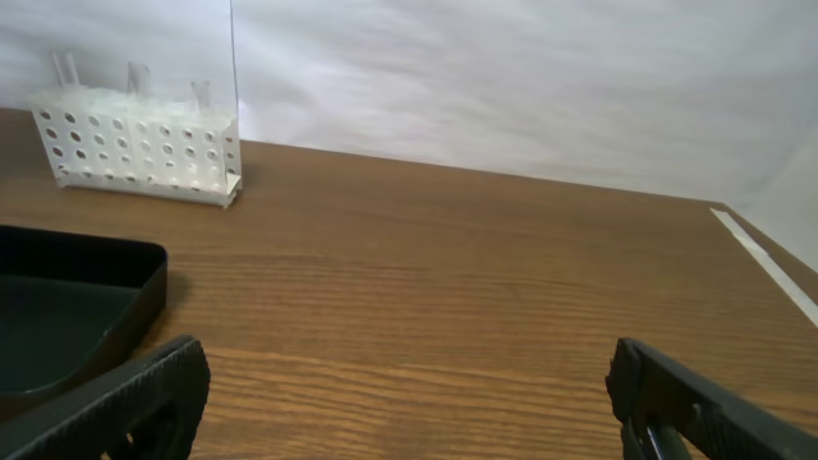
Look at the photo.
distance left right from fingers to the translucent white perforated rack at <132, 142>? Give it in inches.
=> left: 11.6
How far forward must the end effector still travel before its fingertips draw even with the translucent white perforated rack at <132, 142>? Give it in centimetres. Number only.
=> 30.6
